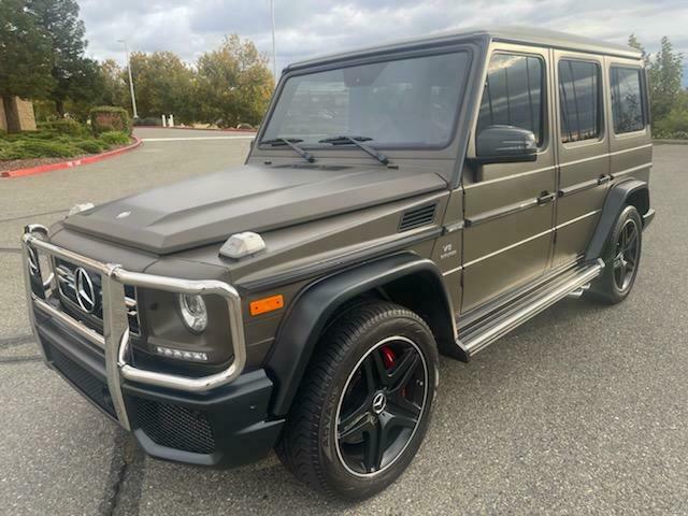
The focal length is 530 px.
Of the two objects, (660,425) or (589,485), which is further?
(660,425)

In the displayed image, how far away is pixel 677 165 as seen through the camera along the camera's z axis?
551 inches

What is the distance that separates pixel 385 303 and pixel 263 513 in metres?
1.04

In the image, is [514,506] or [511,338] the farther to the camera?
[511,338]

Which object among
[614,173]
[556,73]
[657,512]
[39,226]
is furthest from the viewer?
[614,173]

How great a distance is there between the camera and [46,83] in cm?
2048

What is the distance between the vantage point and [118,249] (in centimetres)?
212

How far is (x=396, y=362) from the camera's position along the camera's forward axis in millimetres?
2404

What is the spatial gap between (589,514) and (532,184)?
1.81 m

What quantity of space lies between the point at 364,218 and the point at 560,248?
198 cm

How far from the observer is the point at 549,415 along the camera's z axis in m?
2.89

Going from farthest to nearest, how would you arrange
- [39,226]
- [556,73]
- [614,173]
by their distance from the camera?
[614,173], [556,73], [39,226]

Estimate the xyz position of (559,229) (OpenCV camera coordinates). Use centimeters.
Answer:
(146, -19, 358)

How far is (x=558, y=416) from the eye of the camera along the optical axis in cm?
288

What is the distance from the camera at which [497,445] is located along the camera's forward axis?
2.66 metres

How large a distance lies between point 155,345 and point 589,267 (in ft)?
10.5

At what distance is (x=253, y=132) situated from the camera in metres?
35.5

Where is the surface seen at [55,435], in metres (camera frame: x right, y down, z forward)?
(-1.54, 0.95, 2.82)

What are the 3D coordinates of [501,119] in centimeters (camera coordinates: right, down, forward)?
(89, -78, 296)

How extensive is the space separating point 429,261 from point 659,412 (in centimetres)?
166

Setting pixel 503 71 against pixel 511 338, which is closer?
pixel 503 71

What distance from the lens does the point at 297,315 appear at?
197 centimetres

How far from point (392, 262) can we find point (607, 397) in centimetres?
172
